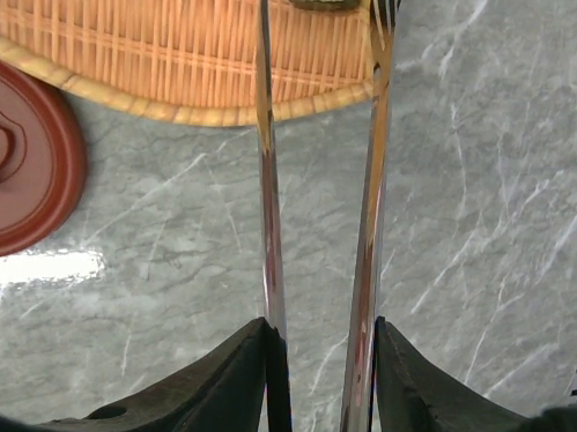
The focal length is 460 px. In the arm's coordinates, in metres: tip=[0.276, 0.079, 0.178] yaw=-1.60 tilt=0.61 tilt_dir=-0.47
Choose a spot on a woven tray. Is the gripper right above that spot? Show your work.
Woven tray: pixel (169, 60)
Spot straight below the gripper: (257, 225)
Gap right in the image ≈ -0.045 m
Gap up in the image ≈ 0.097 m
Image right, in the arm's axes = (cos(yaw), sin(yaw)) = (cos(-1.60), sin(-1.60)) = (-0.029, -1.000)
Image up, in the arm's axes = (-sin(yaw), cos(yaw)) = (1.000, -0.029)
Move = gap right * image right + gap up * image up = -0.045 * (-0.029, -1.000) + 0.097 * (1.000, -0.029) = (0.098, 0.042) m
New position = tip + move = (0.276, 0.079) + (0.098, 0.042) = (0.374, 0.121) m
Length of the move = sqrt(0.098^2 + 0.042^2) = 0.107 m
Lined up (within 0.02 m)? 0.107 >= 0.02, so no
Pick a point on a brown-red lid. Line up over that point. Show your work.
Brown-red lid: pixel (20, 138)
Spot straight below the gripper: (257, 225)
Gap right in the image ≈ -0.123 m
Gap up in the image ≈ 0.056 m
Image right, in the arm's axes = (cos(yaw), sin(yaw)) = (cos(-1.60), sin(-1.60)) = (-0.029, -1.000)
Image up, in the arm's axes = (-sin(yaw), cos(yaw)) = (1.000, -0.029)
Move = gap right * image right + gap up * image up = -0.123 * (-0.029, -1.000) + 0.056 * (1.000, -0.029) = (0.060, 0.121) m
New position = tip + move = (0.276, 0.079) + (0.060, 0.121) = (0.336, 0.200) m
Length of the move = sqrt(0.060^2 + 0.121^2) = 0.135 m
Already lined up (within 0.02 m)? 0.135 >= 0.02, so no
